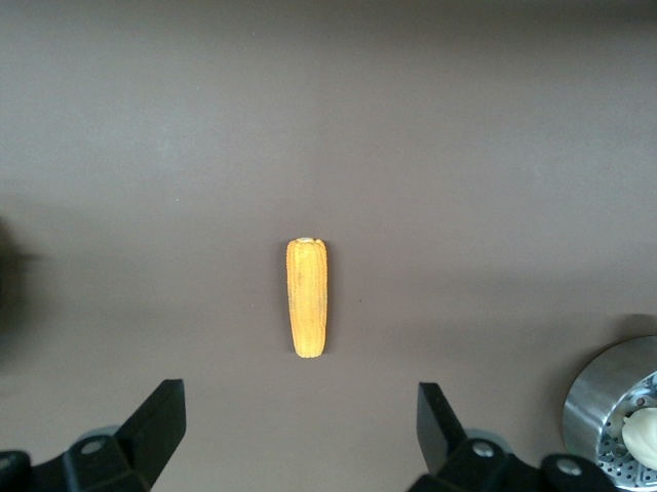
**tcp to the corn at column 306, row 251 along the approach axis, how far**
~12.9 in

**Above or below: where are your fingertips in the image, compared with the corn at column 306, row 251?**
below

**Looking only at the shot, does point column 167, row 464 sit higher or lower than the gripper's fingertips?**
lower

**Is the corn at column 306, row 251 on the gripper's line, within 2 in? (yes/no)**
yes

